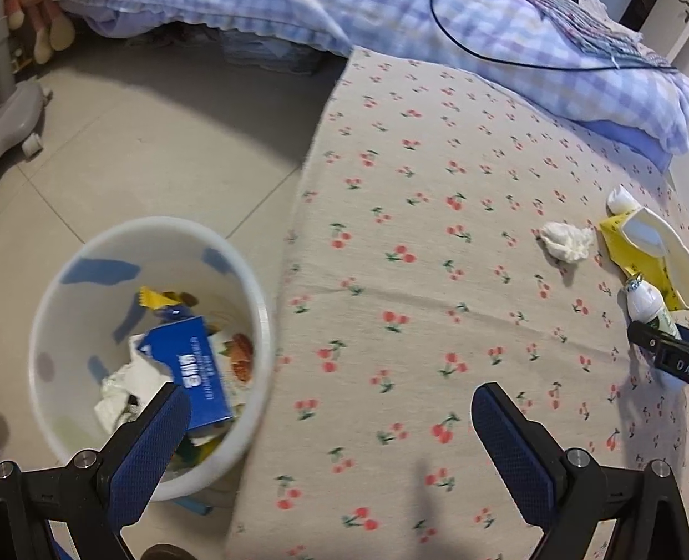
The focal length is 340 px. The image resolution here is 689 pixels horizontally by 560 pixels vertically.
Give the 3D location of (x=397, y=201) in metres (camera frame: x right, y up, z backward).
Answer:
(0.038, 0.056, -0.236)

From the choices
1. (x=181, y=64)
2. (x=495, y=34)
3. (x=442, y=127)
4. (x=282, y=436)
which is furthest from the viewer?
(x=181, y=64)

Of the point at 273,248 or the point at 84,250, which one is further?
the point at 273,248

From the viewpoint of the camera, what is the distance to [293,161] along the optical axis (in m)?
0.657

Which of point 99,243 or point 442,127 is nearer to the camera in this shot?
point 99,243

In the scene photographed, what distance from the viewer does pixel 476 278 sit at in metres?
0.214

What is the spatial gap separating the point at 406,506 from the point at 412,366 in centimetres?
7.9

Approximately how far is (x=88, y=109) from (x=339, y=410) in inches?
40.66

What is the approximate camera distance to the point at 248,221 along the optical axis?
58.2 centimetres

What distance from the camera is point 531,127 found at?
1.024 feet

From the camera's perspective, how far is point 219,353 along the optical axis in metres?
0.263

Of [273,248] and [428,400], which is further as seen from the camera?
[273,248]

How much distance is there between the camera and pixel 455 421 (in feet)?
0.564

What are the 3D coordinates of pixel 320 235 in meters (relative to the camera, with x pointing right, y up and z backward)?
(-0.016, 0.029, -0.219)

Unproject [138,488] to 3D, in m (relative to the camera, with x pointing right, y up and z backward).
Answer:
(-0.051, -0.051, -0.061)

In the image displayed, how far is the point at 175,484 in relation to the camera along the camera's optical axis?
0.143 meters

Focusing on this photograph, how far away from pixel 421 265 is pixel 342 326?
0.214ft

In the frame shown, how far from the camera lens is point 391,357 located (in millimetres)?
186

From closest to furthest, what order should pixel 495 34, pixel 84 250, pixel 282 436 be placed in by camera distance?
pixel 282 436, pixel 84 250, pixel 495 34

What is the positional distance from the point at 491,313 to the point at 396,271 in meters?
0.068

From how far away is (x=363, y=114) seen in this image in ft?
0.924

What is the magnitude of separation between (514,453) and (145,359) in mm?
263

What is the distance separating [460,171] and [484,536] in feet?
0.854
